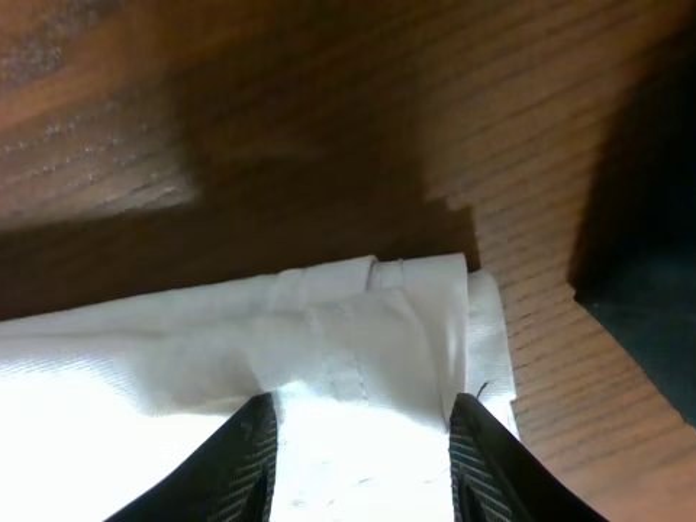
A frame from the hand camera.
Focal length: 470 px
The axial distance from the jaws to the white cloth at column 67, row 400 is 9 mm.
The side-to-side move that centers the gripper on the white cloth is 66 mm to the left.
